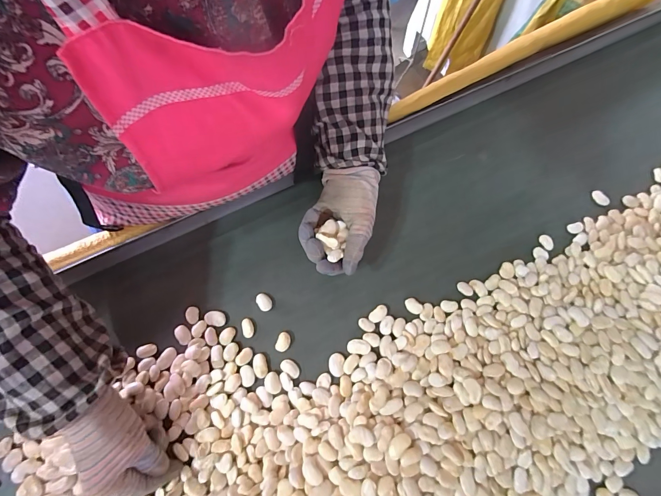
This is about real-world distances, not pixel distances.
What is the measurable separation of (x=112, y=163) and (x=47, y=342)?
0.614 ft

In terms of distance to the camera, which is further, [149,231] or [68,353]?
[149,231]

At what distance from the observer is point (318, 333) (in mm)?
423

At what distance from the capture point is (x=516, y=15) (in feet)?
3.436

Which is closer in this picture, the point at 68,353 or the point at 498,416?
the point at 68,353

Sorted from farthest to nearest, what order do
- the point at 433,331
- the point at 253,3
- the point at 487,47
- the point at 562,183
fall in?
the point at 487,47 > the point at 562,183 > the point at 433,331 > the point at 253,3

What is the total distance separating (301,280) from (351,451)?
0.208m

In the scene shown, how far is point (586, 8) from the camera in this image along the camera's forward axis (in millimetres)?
528

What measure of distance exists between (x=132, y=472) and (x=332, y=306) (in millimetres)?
275

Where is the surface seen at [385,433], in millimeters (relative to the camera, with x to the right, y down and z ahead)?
(61, 207, 363)

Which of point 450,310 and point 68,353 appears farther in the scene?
point 450,310

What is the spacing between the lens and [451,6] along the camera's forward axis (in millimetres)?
1112

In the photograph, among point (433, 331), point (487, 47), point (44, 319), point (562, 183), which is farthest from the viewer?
point (487, 47)

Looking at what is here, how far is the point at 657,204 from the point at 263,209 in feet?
1.895

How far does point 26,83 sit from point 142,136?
0.194ft

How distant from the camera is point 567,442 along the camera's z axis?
1.206 ft

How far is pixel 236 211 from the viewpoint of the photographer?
1.535ft

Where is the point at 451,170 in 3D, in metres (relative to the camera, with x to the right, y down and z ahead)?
(0.186, -0.119, 0.501)

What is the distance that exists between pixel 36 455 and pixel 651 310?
76.6 cm

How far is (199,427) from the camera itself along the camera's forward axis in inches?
15.06

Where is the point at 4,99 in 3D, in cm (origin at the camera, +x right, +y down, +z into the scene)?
(-16.9, -7.7, 16.9)

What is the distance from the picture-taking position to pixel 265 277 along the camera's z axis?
0.443 m

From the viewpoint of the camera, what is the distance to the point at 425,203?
0.486m
